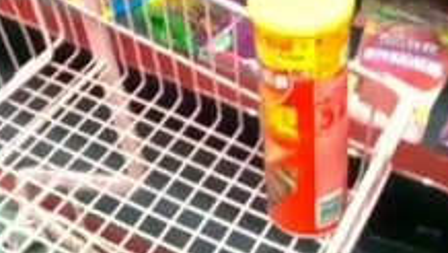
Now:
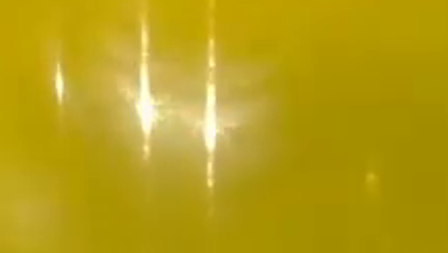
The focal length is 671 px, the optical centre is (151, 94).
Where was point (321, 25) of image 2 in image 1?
out of view
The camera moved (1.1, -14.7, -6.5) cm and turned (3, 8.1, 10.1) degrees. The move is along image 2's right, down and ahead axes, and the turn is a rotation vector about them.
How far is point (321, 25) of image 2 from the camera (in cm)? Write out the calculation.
In image 1: out of view, so can't triangulate
Estimated depth ≈ 6.6 cm
